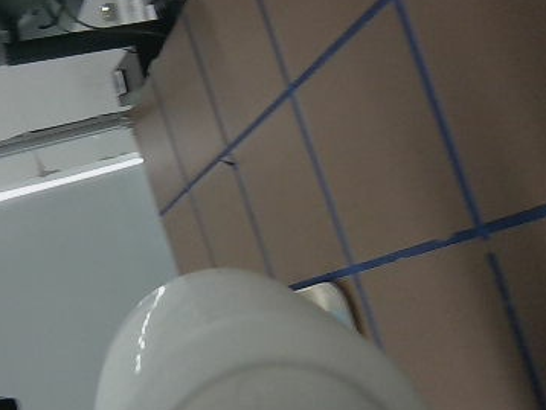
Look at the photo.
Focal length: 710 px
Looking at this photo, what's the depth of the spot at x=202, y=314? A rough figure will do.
I'd say 0.15 m.
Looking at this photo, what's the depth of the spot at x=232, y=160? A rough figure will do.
I'd say 1.12 m.
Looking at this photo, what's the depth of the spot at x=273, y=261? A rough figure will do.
I'd say 1.09 m.
